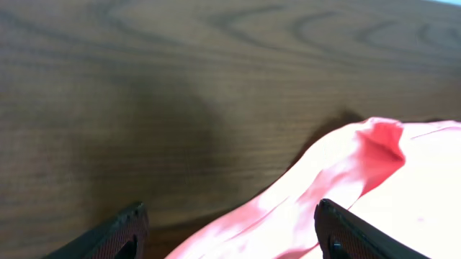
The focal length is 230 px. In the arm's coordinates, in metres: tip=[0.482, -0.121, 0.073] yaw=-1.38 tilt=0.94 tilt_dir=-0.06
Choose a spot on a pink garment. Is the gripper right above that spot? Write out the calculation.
Pink garment: pixel (353, 160)
Where the gripper would land: (194, 223)
Error right in the picture ≈ 0.147 m
Error up in the picture ≈ 0.058 m
Picture right, in the arm's axes = (cos(yaw), sin(yaw)) = (cos(-1.38), sin(-1.38)) = (0.190, -0.982)
Picture up, in the arm's axes = (-sin(yaw), cos(yaw)) = (0.982, 0.190)
Move = error right × picture right + error up × picture up = 0.147 × (0.190, -0.982) + 0.058 × (0.982, 0.190) = (0.085, -0.133) m
New position = tip + move = (0.482, -0.121) + (0.085, -0.133) = (0.567, -0.254) m
Distance to move = √(0.085² + (-0.133)²) = 0.158 m
Lined up (within 0.02 m)? 0.158 ≥ 0.02, so no
